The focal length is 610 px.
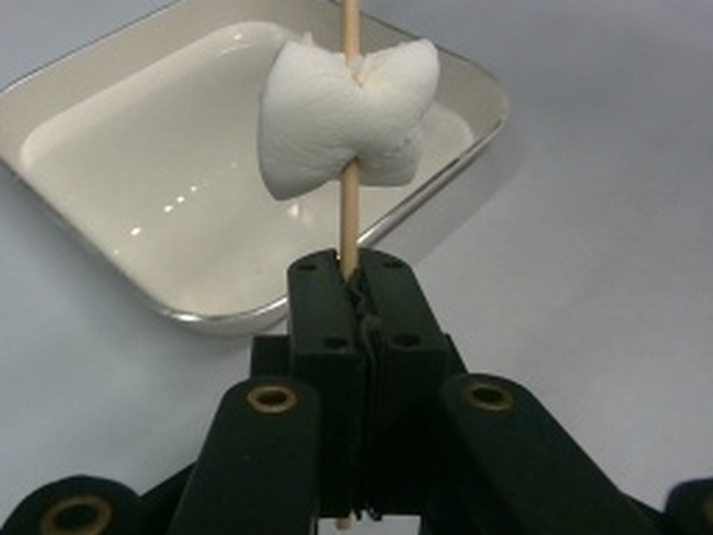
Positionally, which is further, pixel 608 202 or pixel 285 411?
pixel 608 202

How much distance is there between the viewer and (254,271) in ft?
0.621

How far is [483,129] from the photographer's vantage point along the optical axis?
0.227 metres

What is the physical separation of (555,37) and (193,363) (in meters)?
0.217

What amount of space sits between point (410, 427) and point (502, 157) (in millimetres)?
169

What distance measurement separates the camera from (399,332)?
8.1cm

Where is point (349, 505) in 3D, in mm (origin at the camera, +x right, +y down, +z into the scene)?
(-1, 32, 81)

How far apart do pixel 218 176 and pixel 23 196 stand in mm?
72

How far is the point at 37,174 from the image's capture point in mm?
213

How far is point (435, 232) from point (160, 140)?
11.0 centimetres

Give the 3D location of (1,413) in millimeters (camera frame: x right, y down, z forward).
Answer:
(-98, 40, 156)

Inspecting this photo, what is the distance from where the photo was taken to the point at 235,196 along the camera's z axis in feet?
0.688

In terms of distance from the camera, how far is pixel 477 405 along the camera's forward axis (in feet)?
0.236

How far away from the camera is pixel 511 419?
0.070 m

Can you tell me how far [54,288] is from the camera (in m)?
0.184

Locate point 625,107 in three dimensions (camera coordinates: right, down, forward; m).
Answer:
(0.104, -0.062, 0.250)

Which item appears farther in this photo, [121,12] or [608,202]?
[121,12]

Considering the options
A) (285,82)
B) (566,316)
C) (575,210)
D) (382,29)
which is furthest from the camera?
(382,29)

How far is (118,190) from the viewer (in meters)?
0.210

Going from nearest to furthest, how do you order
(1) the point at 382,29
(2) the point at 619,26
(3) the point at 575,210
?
(3) the point at 575,210 < (1) the point at 382,29 < (2) the point at 619,26

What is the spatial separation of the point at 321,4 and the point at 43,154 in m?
0.132

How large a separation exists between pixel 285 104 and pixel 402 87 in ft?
0.071

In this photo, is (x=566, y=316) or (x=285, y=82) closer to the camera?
(x=285, y=82)
